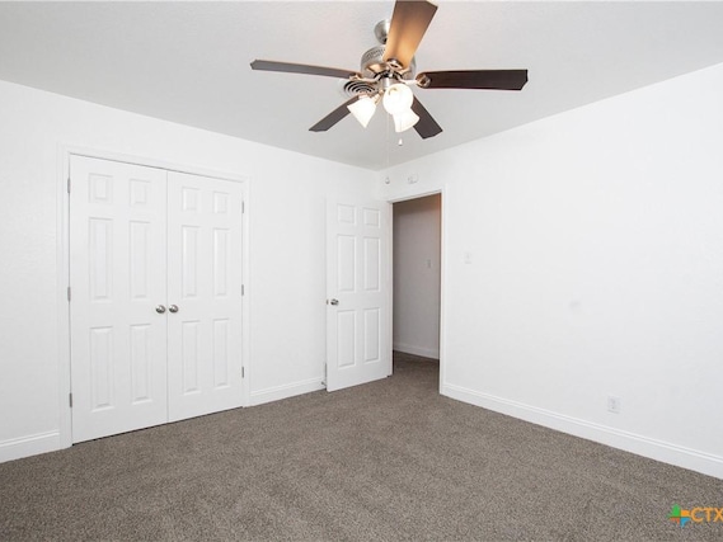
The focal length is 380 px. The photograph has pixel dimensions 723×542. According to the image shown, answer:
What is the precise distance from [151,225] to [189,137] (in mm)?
826

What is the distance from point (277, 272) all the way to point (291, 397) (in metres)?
1.26

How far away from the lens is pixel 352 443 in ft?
8.89

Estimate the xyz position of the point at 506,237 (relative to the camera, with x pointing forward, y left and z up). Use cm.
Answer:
(329, -128, 29)

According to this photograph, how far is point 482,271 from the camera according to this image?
11.4 feet

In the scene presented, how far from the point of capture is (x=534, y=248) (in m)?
3.09

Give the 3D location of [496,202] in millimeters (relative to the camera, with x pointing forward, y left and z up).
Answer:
(3361, -1222, 620)

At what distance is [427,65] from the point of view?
2.23 metres

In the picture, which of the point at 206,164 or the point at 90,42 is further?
the point at 206,164

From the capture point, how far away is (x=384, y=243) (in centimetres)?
441

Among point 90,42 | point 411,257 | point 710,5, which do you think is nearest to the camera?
point 710,5

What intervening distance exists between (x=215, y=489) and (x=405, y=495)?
1090 millimetres

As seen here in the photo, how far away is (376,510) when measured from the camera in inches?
77.0

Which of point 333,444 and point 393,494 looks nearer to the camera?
point 393,494

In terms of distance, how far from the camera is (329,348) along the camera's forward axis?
12.8ft

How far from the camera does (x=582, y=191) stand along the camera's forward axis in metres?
2.79

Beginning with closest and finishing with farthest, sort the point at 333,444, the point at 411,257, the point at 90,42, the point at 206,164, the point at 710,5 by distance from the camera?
the point at 710,5
the point at 90,42
the point at 333,444
the point at 206,164
the point at 411,257

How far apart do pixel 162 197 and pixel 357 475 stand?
8.44 feet

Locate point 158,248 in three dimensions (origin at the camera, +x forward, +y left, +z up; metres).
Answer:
(3.08, 1.64, 0.19)

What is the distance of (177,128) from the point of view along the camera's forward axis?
3178 mm

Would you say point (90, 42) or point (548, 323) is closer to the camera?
point (90, 42)

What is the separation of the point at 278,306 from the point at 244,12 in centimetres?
252

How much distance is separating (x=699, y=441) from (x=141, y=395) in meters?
3.91
